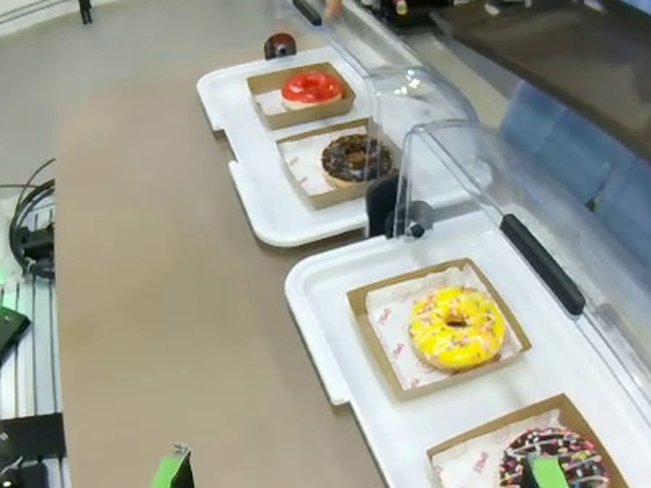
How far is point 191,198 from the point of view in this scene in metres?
0.763

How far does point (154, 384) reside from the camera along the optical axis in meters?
0.558

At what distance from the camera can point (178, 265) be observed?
676mm

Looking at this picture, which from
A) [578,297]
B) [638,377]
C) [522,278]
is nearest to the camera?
[638,377]

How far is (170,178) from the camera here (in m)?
0.799

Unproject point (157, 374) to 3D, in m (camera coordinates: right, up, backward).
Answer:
(-0.169, -0.129, -0.566)

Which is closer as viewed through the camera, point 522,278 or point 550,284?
point 550,284

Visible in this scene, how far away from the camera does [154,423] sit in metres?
0.525

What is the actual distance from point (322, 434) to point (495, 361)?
0.573ft

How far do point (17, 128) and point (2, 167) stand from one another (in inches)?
13.32

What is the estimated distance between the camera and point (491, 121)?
2.450m

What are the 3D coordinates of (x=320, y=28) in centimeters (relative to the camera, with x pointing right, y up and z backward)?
(-0.6, 26.1, -68.5)

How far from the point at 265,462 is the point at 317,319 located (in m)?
0.160

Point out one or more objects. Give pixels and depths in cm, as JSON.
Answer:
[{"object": "worktop", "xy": [178, 270], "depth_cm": 67.0}, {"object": "sprinkled donut", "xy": [583, 467], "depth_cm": 42.3}, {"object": "yellow donut", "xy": [454, 325], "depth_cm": 55.1}]

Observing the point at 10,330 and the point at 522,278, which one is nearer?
the point at 522,278

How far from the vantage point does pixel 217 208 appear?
2.444ft

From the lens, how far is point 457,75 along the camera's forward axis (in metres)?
2.770

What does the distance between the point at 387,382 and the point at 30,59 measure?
3.623 m
